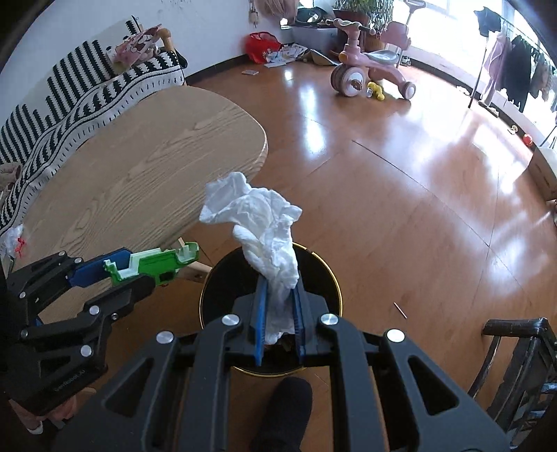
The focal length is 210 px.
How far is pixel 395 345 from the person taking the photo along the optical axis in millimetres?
60

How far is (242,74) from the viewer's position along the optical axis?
152.9 cm

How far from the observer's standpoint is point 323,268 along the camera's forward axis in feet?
1.218

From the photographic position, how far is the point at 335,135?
94.4 centimetres

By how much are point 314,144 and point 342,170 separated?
7.78 inches

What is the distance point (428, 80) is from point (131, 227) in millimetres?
2745

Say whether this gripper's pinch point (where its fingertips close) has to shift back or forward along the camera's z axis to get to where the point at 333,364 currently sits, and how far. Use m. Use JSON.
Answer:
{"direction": "back", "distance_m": 0.068}

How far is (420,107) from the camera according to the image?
3.662 ft

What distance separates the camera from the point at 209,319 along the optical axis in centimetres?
35.8

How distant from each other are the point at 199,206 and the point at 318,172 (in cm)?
67.9

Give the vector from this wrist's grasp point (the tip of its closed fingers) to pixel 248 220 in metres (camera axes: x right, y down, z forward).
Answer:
(-0.022, -0.041, 0.010)

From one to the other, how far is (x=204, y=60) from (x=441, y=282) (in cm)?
232.3

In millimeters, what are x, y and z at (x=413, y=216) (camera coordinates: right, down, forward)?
(500, -42, 689)

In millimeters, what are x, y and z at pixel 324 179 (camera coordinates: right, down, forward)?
(172, -187, 801)

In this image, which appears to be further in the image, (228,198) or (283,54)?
(283,54)

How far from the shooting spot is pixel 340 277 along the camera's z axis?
607mm

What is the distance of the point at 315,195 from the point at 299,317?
708 millimetres

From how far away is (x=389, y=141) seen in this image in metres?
0.908

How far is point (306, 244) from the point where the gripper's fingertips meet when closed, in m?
0.548

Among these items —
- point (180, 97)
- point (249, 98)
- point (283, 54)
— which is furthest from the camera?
point (283, 54)

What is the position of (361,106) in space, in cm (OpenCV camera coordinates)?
(50.4, -74.0, 108.9)

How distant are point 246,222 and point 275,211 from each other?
0.020 metres

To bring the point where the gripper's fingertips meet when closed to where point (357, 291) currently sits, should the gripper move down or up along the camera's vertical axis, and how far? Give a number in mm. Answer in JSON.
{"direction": "down", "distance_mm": 154}

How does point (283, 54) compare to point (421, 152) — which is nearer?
point (421, 152)

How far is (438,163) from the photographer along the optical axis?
820mm

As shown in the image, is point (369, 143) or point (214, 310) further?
point (369, 143)

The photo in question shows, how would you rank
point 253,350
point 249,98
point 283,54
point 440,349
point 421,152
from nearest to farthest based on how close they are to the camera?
1. point 253,350
2. point 440,349
3. point 421,152
4. point 249,98
5. point 283,54
